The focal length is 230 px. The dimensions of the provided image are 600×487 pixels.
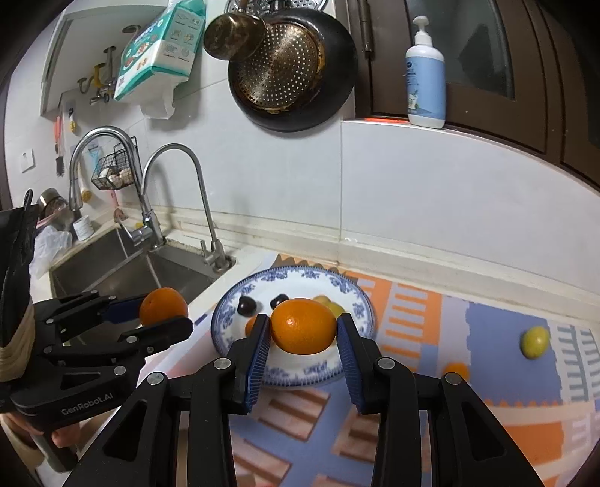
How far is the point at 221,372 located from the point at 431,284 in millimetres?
367

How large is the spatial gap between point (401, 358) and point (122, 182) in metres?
0.835

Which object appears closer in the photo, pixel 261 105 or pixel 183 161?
pixel 261 105

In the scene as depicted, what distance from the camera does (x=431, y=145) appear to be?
10.12 inches

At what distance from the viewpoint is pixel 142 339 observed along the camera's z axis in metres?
0.101

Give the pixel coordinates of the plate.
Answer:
[229,300]

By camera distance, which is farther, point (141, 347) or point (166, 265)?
point (166, 265)

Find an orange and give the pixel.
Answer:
[303,326]

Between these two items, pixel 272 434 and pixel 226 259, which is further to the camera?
pixel 226 259

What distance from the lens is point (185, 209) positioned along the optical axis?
0.569m

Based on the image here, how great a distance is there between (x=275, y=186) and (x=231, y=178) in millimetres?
111

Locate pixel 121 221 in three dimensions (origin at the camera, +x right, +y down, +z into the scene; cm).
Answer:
(-76.5, -15.4, 74.2)

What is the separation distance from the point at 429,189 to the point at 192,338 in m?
0.396

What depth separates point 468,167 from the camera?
0.245 metres

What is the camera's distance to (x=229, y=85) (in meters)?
0.304

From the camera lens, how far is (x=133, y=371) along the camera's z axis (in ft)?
0.256

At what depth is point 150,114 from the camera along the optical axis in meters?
0.382

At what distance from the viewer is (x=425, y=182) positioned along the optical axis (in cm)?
28.9

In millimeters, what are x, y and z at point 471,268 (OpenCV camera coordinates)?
(276, 18, 306)
